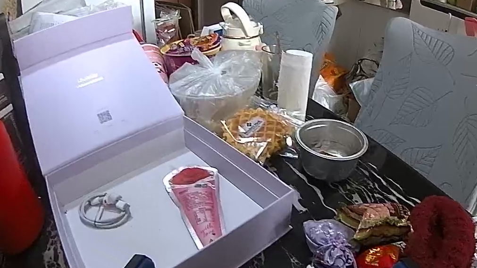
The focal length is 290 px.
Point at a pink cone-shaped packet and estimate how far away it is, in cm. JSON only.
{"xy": [199, 206], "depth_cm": 32.5}
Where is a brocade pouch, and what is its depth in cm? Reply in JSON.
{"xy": [331, 245], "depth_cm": 25.8}
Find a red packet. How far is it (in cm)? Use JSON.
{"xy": [378, 258], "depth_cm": 24.8}
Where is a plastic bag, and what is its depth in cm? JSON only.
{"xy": [220, 81], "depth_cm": 41.2}
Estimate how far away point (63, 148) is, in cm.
30.8
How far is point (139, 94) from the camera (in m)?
0.390
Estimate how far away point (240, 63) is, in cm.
44.1
